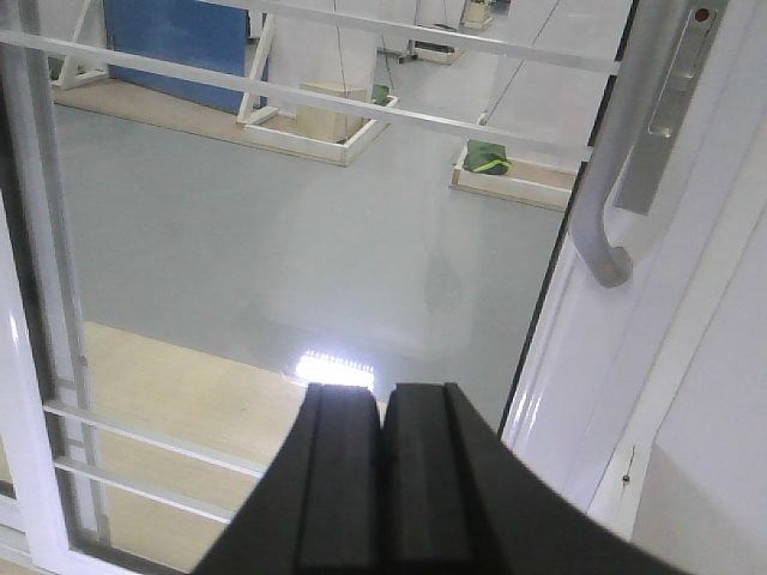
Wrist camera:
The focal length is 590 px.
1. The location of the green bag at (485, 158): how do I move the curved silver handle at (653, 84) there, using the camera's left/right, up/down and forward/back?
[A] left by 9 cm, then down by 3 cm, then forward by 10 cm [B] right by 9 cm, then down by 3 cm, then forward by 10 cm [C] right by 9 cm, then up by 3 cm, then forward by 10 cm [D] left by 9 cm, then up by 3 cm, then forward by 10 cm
A
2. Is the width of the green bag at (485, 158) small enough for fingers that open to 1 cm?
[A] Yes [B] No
B
